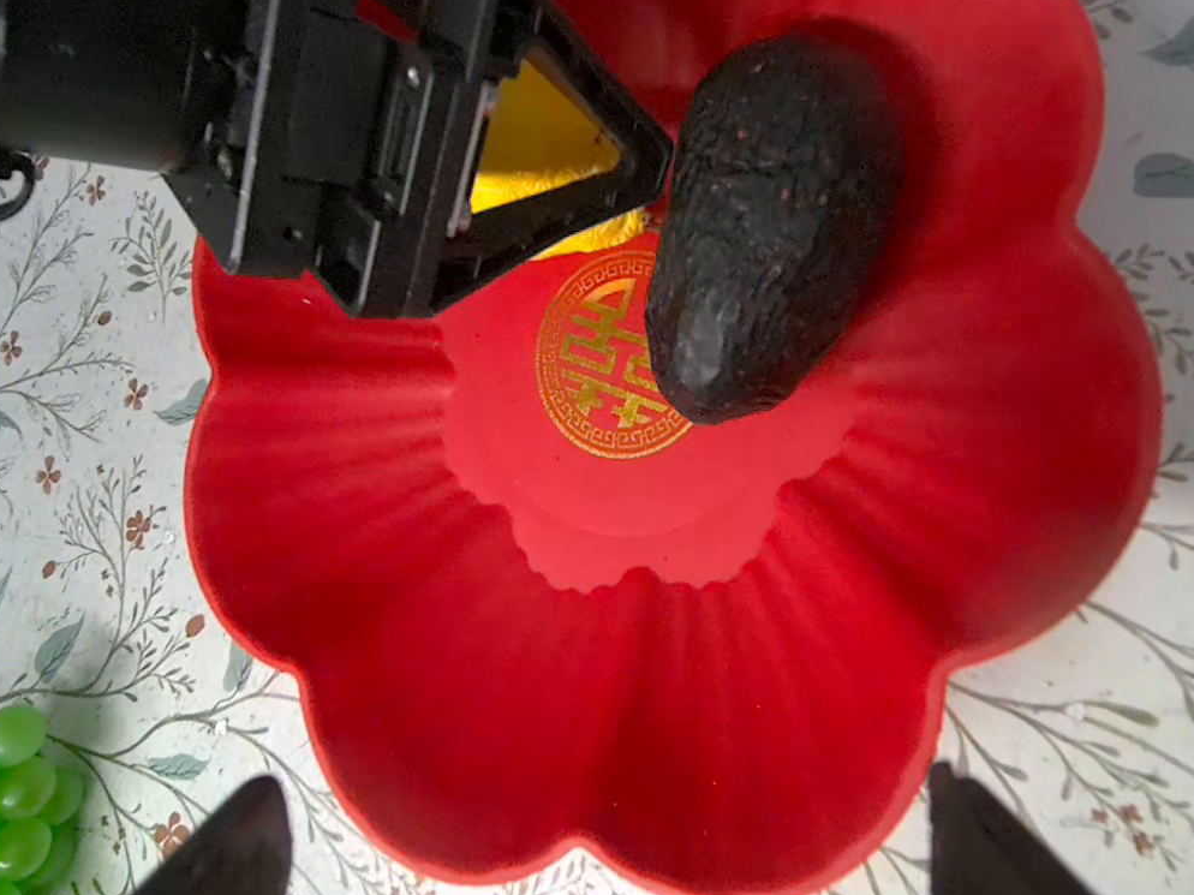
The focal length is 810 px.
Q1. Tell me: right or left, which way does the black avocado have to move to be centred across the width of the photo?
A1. left

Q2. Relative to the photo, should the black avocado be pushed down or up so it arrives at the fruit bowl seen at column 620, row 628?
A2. down

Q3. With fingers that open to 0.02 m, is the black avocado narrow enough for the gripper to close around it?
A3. nope

